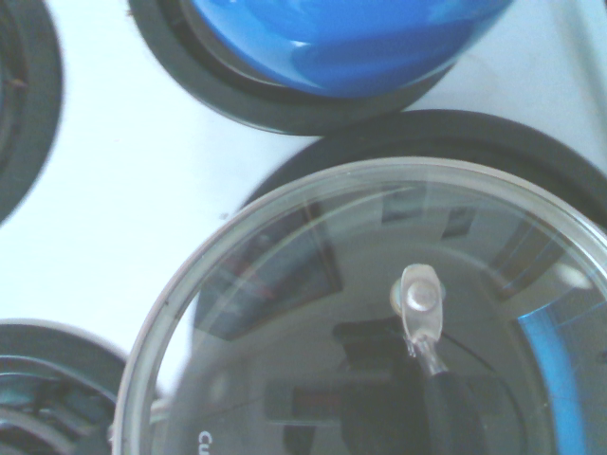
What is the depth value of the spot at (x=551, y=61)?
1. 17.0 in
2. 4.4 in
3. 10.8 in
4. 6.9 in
3
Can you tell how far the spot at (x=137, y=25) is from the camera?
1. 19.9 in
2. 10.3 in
2
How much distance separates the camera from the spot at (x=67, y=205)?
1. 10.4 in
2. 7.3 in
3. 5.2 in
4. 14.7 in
1
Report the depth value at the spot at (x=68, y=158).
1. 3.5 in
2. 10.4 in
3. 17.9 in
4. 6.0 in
2
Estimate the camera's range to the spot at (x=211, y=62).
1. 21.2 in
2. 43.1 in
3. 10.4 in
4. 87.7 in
3
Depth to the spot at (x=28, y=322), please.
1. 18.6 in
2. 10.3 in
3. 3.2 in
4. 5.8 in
2
